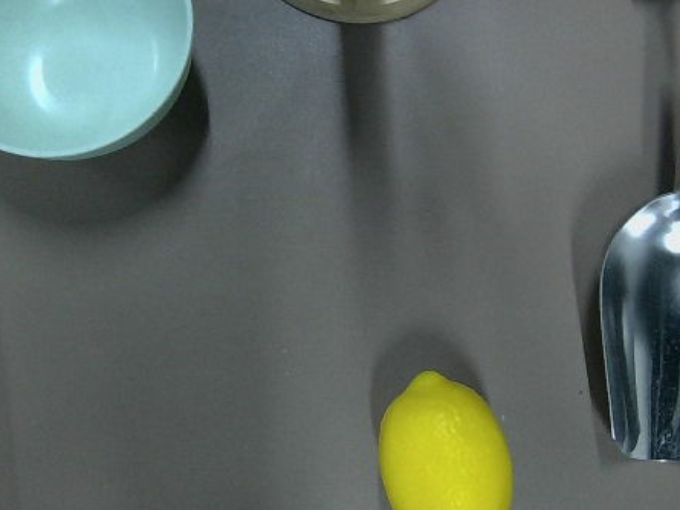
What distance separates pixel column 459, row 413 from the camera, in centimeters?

33.0

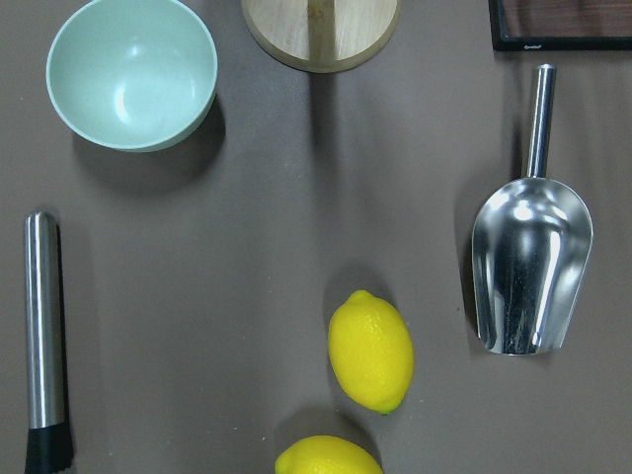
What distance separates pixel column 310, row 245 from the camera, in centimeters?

39.9

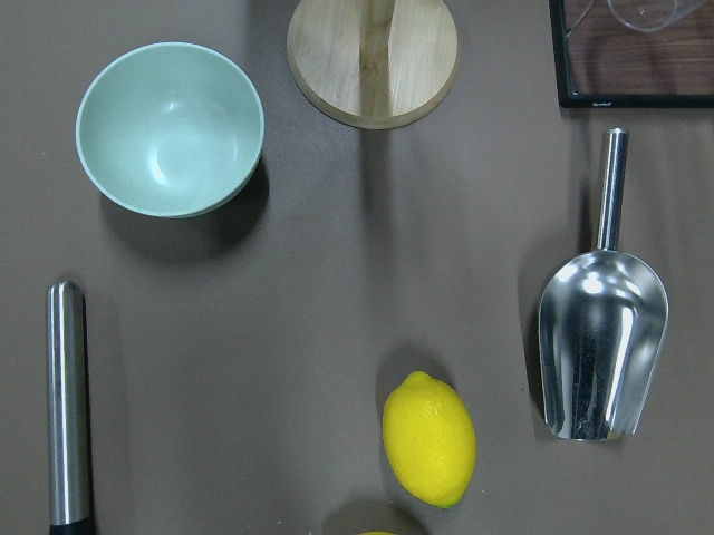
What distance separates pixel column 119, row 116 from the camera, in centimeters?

39.7

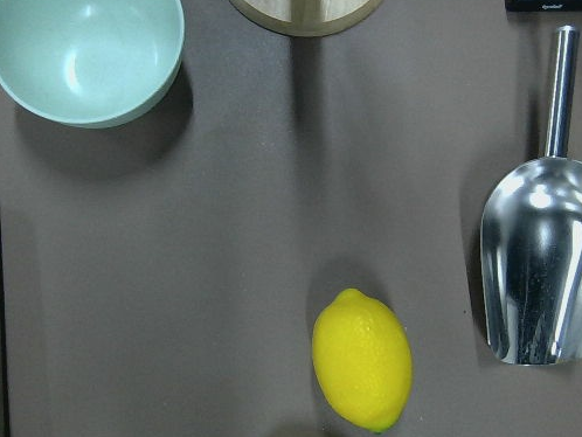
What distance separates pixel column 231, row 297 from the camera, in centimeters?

39.6

